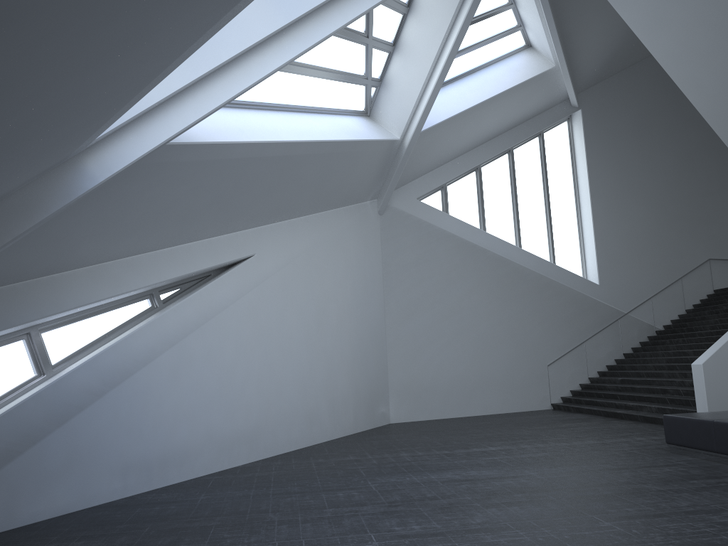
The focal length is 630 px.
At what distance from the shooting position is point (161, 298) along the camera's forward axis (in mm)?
10154

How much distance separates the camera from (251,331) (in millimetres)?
11067

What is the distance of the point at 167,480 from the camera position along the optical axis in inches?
347

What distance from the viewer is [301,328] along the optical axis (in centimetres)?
1270

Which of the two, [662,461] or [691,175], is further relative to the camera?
[691,175]

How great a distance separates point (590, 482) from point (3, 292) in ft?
24.0

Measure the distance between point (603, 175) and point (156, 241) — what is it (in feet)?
52.8

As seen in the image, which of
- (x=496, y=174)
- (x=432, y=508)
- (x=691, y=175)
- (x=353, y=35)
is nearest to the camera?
(x=432, y=508)

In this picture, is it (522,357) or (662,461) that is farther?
(522,357)

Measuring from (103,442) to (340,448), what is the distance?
510cm

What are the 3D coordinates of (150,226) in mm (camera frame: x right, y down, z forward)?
(-3047, -664, 8991)

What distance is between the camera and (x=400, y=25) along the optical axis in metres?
13.8

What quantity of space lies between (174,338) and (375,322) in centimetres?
761

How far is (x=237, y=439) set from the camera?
1039 centimetres

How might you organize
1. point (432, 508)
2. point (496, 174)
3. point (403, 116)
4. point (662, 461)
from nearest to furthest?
point (432, 508) → point (662, 461) → point (403, 116) → point (496, 174)

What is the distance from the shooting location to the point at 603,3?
1716 centimetres

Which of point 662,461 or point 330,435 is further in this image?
point 330,435

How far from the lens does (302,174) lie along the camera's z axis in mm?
12102

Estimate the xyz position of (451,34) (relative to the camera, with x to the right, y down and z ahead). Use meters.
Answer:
(1.86, -5.09, 13.44)

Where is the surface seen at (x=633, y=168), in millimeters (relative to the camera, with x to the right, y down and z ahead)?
(9126, -3532, 21383)

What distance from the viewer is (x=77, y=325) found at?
28.5 feet

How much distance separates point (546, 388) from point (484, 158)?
7062 millimetres

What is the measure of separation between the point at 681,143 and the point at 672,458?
1685 centimetres
